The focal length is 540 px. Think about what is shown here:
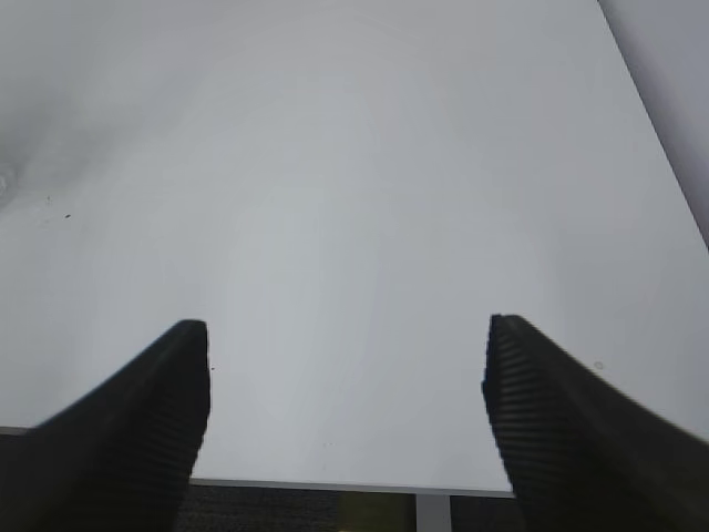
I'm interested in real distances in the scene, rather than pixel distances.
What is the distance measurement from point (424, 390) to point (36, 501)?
0.32 m

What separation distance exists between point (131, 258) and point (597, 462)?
38.4 centimetres

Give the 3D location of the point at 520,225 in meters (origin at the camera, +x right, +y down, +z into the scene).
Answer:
(0.134, -0.017, 0.448)

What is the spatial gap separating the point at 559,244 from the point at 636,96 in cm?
22.6

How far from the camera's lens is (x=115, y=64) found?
20.83 inches

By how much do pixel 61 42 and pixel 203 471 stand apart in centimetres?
44.8

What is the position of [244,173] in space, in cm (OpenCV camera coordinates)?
(-9.5, -6.1, 45.9)

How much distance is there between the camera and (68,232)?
412mm

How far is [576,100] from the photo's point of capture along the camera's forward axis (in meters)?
0.55

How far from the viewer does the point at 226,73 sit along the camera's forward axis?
0.53 m

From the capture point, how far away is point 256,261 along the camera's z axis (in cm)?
40.9

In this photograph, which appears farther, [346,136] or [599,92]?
[599,92]

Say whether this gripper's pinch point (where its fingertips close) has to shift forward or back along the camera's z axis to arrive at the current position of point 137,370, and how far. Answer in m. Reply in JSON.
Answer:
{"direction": "back", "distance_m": 0.028}

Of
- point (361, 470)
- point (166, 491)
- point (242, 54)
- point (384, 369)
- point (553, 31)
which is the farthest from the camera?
point (553, 31)

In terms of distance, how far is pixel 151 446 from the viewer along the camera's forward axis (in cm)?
8.9

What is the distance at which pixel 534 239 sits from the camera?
1.442 ft

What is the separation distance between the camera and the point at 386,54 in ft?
1.87

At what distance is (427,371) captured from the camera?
367 mm

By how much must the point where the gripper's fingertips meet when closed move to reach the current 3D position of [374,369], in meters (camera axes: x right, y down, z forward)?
(0.013, 0.058, 0.244)

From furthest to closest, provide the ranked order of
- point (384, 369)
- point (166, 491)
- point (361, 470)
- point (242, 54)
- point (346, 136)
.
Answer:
point (242, 54), point (346, 136), point (384, 369), point (361, 470), point (166, 491)

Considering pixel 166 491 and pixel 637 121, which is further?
pixel 637 121

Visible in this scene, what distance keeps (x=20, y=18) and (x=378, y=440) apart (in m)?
0.55

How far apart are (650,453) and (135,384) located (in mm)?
76

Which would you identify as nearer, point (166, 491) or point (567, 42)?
point (166, 491)

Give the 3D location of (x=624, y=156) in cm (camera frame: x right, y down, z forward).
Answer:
(24.6, -8.2, 50.3)

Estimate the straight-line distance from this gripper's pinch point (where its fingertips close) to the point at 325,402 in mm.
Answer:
241

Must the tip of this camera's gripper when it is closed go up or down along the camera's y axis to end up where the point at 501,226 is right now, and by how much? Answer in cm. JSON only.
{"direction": "up", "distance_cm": 4.1}
